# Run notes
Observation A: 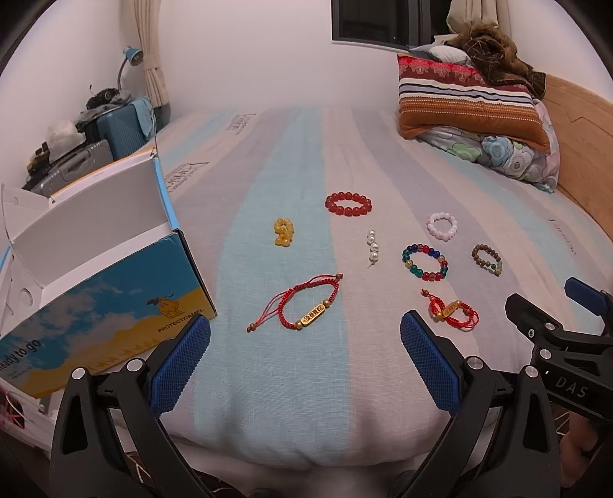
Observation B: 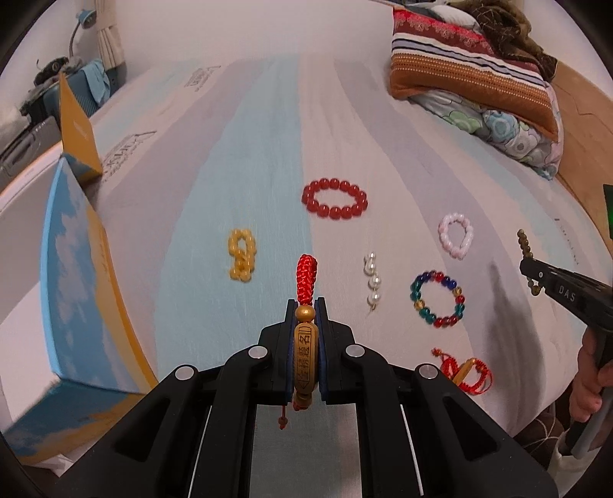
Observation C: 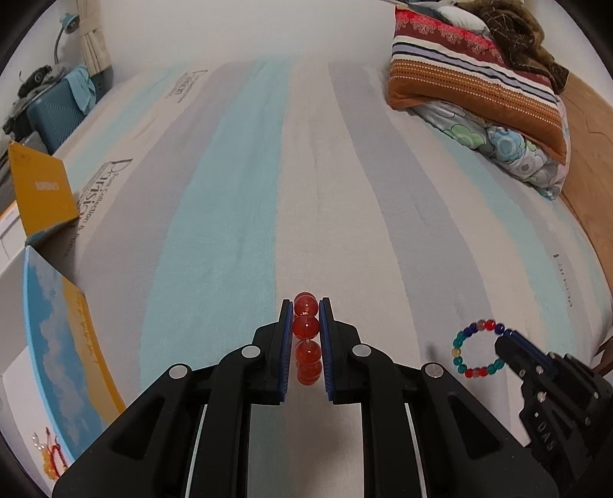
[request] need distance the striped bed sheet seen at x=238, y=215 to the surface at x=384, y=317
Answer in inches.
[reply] The distance is about 8.8 in.
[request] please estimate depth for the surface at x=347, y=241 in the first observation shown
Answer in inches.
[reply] 12.5 in from the camera.
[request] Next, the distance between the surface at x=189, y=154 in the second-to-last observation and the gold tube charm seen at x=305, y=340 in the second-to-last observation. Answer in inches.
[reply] It's about 14.4 in.
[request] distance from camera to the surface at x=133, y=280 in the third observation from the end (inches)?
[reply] I'd say 5.8 in.
